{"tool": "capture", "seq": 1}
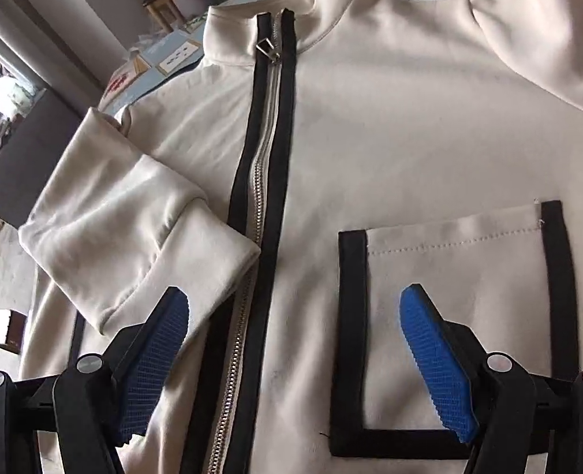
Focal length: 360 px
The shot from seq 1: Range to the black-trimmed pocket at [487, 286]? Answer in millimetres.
154 millimeters
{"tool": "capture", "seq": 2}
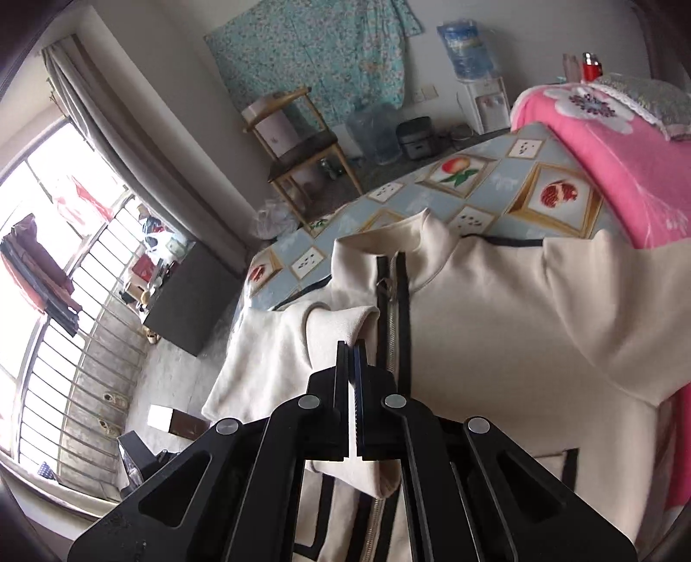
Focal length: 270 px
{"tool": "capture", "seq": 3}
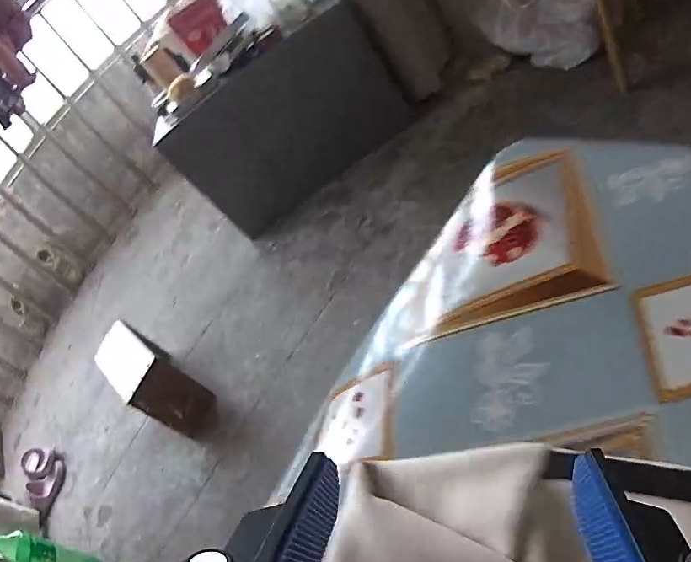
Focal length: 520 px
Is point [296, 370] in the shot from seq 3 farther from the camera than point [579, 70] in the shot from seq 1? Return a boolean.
true
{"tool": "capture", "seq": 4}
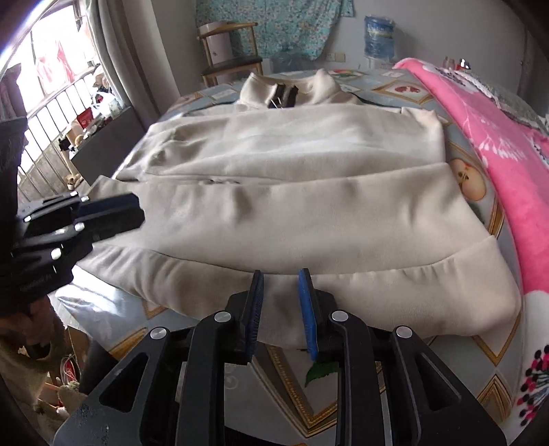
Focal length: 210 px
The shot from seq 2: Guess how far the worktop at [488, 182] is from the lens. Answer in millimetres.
381 millimeters
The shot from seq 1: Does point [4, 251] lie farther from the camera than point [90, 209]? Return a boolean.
true
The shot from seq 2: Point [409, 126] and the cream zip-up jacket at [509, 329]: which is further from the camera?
point [409, 126]
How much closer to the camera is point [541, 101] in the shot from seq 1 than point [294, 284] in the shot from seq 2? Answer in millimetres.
283 millimeters
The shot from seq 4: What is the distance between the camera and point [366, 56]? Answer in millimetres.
1180 millimeters
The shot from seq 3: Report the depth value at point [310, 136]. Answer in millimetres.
1318 millimeters
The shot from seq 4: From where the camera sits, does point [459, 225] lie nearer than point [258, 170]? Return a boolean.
true
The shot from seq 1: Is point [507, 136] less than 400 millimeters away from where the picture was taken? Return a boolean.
true
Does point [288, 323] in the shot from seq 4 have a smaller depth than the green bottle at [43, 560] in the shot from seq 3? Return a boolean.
true
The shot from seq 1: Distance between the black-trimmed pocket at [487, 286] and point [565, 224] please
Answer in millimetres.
55 millimeters
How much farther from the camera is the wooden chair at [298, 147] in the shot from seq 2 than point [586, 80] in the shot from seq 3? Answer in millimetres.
212 millimeters
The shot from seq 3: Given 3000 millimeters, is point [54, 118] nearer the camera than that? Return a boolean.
true
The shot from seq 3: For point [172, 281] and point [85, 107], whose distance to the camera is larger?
point [85, 107]
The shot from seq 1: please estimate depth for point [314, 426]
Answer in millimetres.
152 millimeters
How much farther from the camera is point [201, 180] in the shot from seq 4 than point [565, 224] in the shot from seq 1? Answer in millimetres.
49 millimeters
